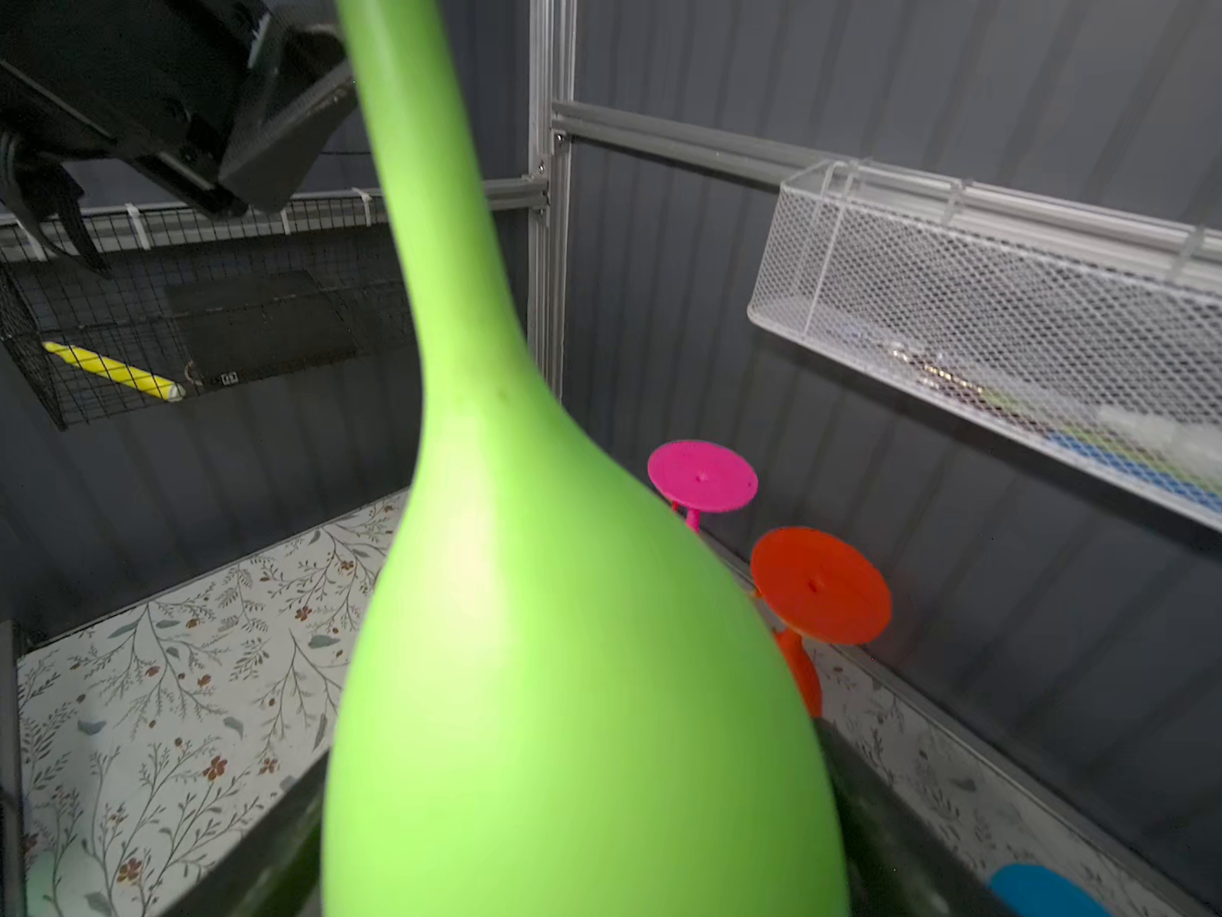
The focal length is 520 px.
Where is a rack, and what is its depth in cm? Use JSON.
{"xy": [1190, 390], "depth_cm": 30.0}
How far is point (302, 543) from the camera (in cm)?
69.3
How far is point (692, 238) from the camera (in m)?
0.643
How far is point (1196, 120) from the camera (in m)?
0.328
